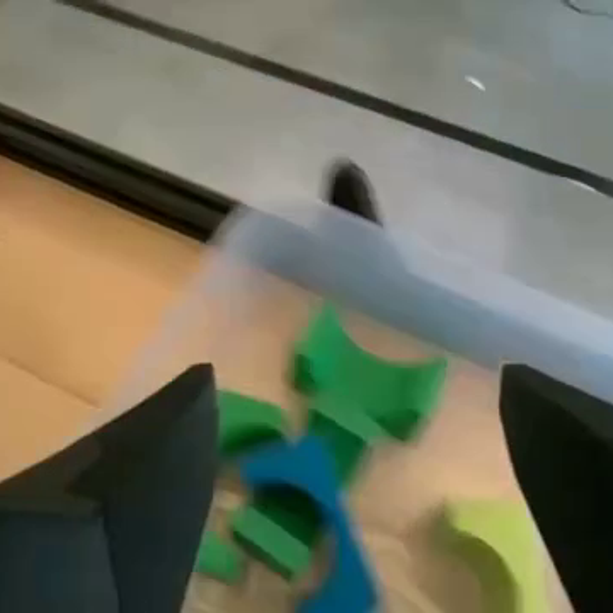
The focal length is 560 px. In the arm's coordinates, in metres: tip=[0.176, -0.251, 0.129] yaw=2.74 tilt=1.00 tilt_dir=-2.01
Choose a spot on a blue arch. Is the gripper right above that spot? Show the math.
Blue arch: at (307, 491)
Spot straight below the gripper: (314, 545)
Error right in the image ≈ -0.004 m
Error up in the image ≈ 0.015 m
Image right, in the arm's axes = (cos(yaw), sin(yaw)) = (cos(2.74), sin(2.74)) = (-0.920, 0.391)
Image up, in the arm's axes = (-sin(yaw), cos(yaw)) = (-0.391, -0.920)
Move = error right * image right + error up * image up = -0.004 * (-0.920, 0.391) + 0.015 * (-0.391, -0.920) = (-0.002, -0.015) m
Goal = tip + move = (0.176, -0.251) + (-0.002, -0.015) = (0.174, -0.266) m
Length of the move = sqrt((-0.002)^2 + (-0.015)^2) = 0.015 m
Lined up (within 0.02 m)? 0.015 < 0.02, so yes
